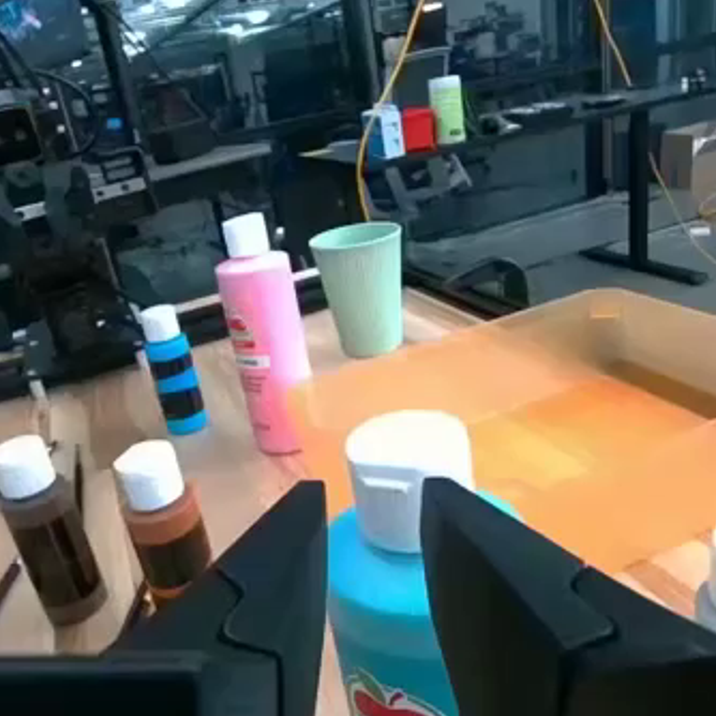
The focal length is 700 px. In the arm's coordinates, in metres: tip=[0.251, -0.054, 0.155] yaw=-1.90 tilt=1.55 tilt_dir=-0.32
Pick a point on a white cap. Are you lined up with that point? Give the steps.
White cap: at (412, 446)
Where the gripper would land, going straight down: below the picture
Error right in the picture ≈ 0.008 m
Error up in the picture ≈ 0.036 m
Picture right, in the arm's axes = (cos(yaw), sin(yaw)) = (cos(-1.90), sin(-1.90)) = (-0.323, -0.946)
Picture up, in the arm's axes = (-sin(yaw), cos(yaw)) = (0.946, -0.323)
Move = error right · picture right + error up · picture up = 0.008 · (-0.323, -0.946) + 0.036 · (0.946, -0.323) = (0.031, -0.019) m
Target = tip + move = (0.251, -0.054) + (0.031, -0.019) = (0.282, -0.073) m
Distance to move = √(0.031² + (-0.019)²) = 0.036 m
Lined up (within 0.02 m)? 0.036 ≥ 0.02, so no
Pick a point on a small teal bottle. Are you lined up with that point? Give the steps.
Small teal bottle: at (168, 344)
Where the gripper would land, going straight down: below the picture
Error right in the picture ≈ -0.143 m
Error up in the picture ≈ 0.400 m
Picture right, in the arm's axes = (cos(yaw), sin(yaw)) = (cos(-1.90), sin(-1.90)) = (-0.323, -0.946)
Picture up, in the arm's axes = (-sin(yaw), cos(yaw)) = (0.946, -0.323)
Move = error right · picture right + error up · picture up = -0.143 · (-0.323, -0.946) + 0.400 · (0.946, -0.323) = (0.425, 0.006) m
Target = tip + move = (0.251, -0.054) + (0.425, 0.006) = (0.676, -0.048) m
Distance to move = √(0.425² + 0.006²) = 0.425 m
Lined up (within 0.02 m)? 0.425 ≥ 0.02, so no
